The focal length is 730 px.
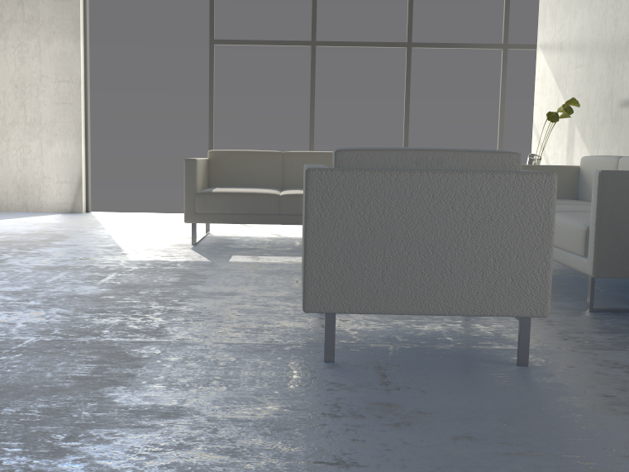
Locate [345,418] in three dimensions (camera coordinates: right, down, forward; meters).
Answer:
(0.08, 0.44, 1.78)

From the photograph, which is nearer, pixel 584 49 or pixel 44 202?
pixel 584 49

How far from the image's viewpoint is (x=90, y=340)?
2441mm

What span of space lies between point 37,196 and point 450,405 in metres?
6.32

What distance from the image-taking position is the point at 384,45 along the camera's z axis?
7375 millimetres

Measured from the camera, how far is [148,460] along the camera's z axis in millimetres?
1505

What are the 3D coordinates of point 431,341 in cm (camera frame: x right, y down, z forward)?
(40, 36, 254)

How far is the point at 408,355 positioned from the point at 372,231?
45 cm

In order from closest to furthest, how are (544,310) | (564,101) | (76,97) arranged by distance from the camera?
(544,310)
(564,101)
(76,97)

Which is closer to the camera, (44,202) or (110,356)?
(110,356)

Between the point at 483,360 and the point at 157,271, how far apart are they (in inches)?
81.9

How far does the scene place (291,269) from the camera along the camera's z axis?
4033mm

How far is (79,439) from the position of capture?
1.60 meters

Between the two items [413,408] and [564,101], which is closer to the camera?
[413,408]

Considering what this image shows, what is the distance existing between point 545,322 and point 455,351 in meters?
0.64

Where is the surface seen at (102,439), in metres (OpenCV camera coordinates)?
(-0.47, 0.45, 1.61)

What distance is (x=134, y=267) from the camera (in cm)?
399

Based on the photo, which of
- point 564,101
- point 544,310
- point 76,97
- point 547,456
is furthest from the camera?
point 76,97

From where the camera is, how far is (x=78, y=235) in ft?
17.9

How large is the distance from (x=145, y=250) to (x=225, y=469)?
3.38m

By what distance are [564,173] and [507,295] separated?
2.82m

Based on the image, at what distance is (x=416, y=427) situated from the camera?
173 cm

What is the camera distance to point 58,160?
7.27 m
